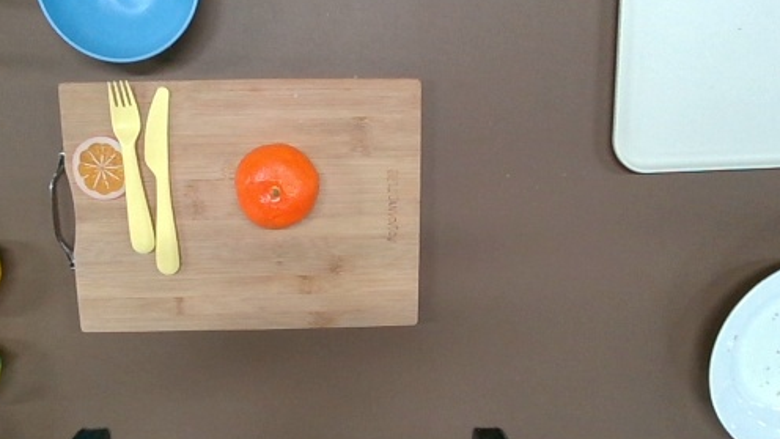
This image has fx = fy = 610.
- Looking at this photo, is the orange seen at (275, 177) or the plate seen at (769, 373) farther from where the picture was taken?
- The plate
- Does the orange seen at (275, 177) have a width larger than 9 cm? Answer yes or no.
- No
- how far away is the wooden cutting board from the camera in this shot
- About 58.8 cm
